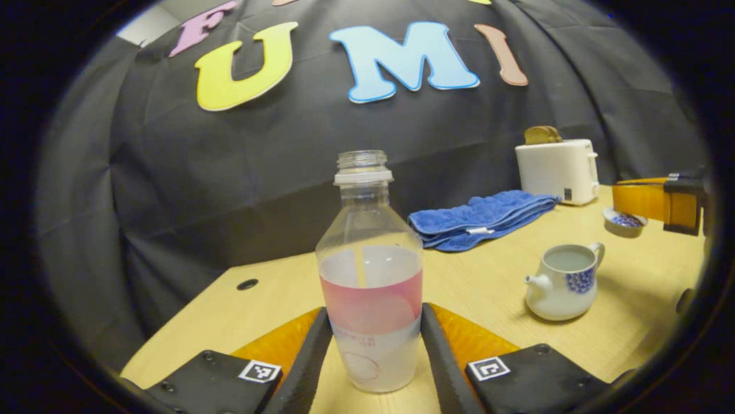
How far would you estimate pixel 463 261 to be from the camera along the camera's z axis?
337 mm

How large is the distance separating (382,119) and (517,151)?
37.9 centimetres

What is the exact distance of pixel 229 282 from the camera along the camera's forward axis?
46.8cm

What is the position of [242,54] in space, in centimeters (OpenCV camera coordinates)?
(-34.9, -47.9, 41.6)

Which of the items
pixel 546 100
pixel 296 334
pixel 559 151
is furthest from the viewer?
pixel 546 100

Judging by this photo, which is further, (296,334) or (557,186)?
(557,186)

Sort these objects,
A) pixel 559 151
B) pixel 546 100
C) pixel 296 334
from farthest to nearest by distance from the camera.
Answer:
pixel 546 100, pixel 559 151, pixel 296 334

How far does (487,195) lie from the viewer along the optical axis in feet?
1.75

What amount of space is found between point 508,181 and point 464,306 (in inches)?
17.99

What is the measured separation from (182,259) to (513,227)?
0.91 meters

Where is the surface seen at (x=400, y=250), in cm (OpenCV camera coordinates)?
(1.6, 2.4, 10.6)

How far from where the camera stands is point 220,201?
1.631ft

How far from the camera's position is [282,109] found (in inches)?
18.12

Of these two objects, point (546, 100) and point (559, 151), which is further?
point (546, 100)

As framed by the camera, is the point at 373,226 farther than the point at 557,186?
No

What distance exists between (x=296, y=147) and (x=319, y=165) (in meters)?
0.07

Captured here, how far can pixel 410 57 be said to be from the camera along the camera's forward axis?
0.44 meters

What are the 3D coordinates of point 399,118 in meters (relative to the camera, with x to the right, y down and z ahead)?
(0.073, -0.229, 0.479)

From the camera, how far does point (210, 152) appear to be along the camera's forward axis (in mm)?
469

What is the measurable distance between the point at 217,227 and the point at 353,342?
22.21 inches

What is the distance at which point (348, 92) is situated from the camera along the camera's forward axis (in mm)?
459

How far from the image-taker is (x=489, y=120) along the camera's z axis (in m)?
0.49

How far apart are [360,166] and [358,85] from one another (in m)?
0.45
